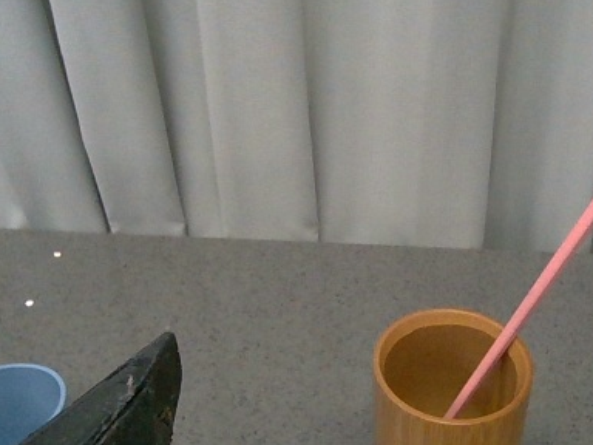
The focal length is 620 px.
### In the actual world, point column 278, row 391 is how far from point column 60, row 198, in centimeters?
34.1 cm

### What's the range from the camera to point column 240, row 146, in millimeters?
592 mm

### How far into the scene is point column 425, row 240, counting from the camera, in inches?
24.5 in

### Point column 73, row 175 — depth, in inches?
25.7 in

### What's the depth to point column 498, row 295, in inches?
21.6 in

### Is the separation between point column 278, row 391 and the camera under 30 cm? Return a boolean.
false

